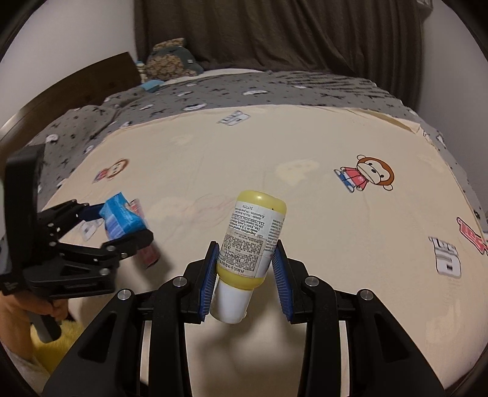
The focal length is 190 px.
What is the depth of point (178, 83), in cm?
114.1
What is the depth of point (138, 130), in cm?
56.5
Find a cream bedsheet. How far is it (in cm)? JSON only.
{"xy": [274, 147], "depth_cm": 34.6}
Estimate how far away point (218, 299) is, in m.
0.101
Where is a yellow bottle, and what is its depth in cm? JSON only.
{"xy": [252, 241], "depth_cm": 9.7}
